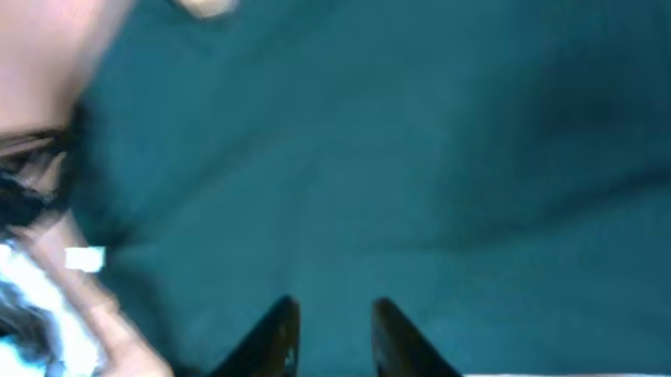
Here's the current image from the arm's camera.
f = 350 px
I want to know how far the surface at column 370, row 57 is from the camera. Reply in plain English.
It's roughly 21.5 centimetres from the lens.
the camera and the surface at column 468, row 112 more than 10 centimetres apart? Return a boolean.
True
Estimate how far the surface at column 55, row 43 lies from the surface at column 468, row 112 in the physical scene. Reply in plain English.
I get 36.6 centimetres.
Could you estimate how far the surface at column 480, row 280 is from the camera? Reply in plain English.
About 25.1 centimetres.
how far past the surface at column 193, row 85 is the surface at column 83, row 335, depth-wise
Reply in plain English.
It's 27.8 centimetres deeper.
how far between the surface at column 83, row 335 and the surface at column 480, row 280
Reply in plain English.
approx 61.9 centimetres
Next, the distance between the surface at column 193, row 85 and the surface at column 370, row 57. Reply in plain English.
Roughly 14.8 centimetres in a straight line.
